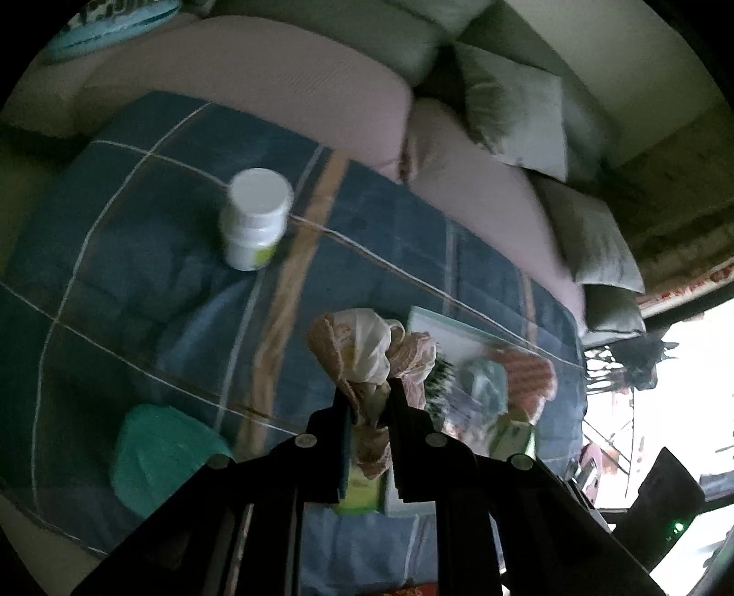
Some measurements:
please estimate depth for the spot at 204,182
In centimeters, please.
Around 24.7cm.
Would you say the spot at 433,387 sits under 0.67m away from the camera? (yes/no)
yes
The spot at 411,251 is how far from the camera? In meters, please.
It's 0.363m away.
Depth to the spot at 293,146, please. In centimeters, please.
Around 32.3cm.
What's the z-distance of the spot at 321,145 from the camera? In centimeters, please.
I'd say 34.9cm.
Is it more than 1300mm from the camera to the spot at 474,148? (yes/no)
no
